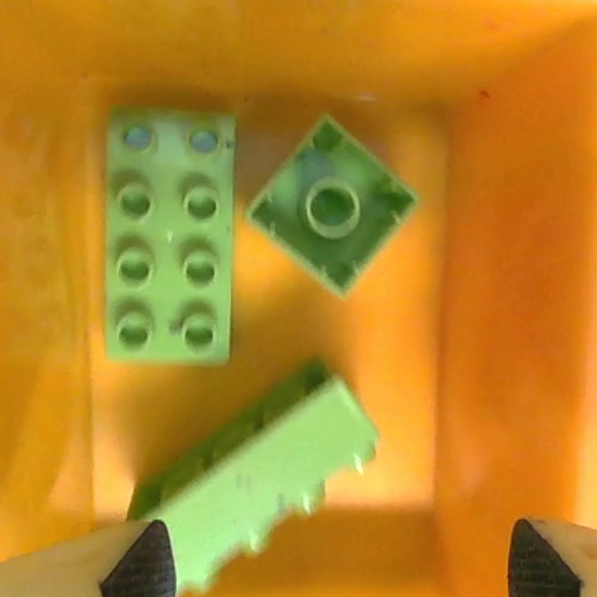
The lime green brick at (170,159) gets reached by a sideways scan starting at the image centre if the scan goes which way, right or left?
Left.

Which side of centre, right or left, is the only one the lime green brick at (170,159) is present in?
Left.

